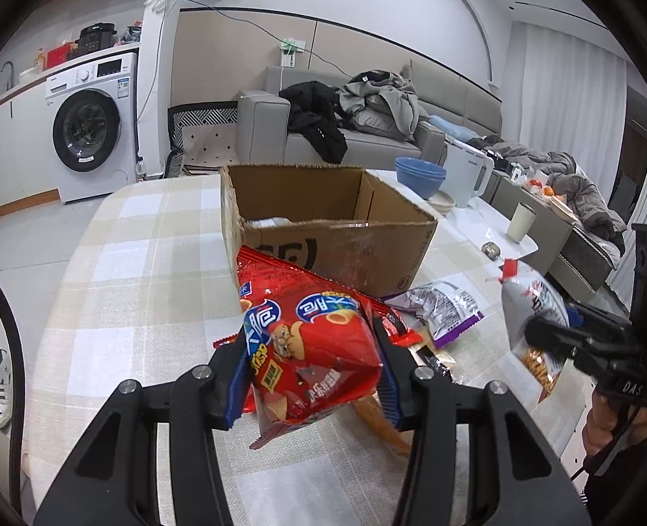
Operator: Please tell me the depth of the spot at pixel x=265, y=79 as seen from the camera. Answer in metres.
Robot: 1.596
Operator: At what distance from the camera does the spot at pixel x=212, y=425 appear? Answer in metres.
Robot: 0.060
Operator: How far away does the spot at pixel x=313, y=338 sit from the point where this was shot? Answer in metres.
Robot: 0.085
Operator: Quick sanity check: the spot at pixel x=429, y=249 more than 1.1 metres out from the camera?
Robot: no
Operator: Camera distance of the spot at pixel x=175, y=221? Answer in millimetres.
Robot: 376
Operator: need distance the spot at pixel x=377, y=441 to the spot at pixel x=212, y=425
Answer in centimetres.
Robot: 18.0
